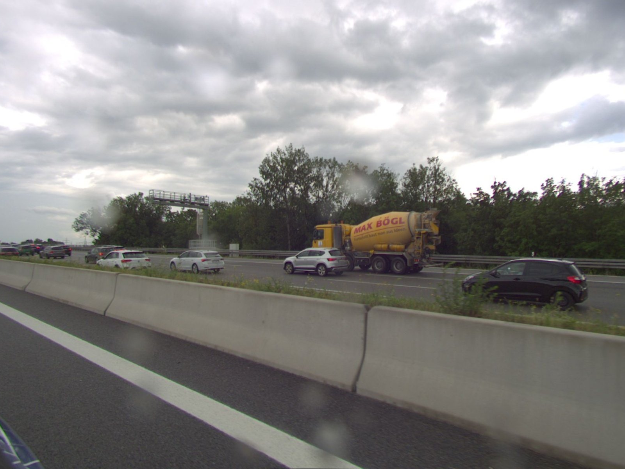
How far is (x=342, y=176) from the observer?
68595 millimetres

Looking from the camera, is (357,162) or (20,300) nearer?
(20,300)

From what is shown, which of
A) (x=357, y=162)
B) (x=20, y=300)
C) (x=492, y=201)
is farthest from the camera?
(x=357, y=162)

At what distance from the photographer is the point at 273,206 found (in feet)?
236

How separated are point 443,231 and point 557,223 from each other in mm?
36473

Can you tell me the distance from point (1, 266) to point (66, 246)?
119ft

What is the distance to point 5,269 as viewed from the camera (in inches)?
552

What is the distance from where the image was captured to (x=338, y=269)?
21.6 metres

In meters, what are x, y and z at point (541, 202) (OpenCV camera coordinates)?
(31.24, -4.20, 53.25)

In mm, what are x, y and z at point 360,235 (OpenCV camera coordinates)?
(3121, 55, 25379)

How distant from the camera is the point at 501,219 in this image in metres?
56.3

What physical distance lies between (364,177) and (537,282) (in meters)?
56.4

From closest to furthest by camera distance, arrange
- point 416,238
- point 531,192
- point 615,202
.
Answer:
point 416,238, point 615,202, point 531,192

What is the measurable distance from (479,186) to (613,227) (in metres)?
18.9

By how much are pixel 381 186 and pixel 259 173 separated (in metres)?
22.9

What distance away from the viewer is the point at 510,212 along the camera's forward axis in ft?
180

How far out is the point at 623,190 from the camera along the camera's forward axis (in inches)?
2092

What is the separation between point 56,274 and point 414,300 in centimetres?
1075

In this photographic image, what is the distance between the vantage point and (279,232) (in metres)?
74.5

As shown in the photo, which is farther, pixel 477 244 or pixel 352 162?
pixel 352 162

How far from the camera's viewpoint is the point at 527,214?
5144 cm

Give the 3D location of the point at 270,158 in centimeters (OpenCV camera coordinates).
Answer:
(-773, -1380, 7285)
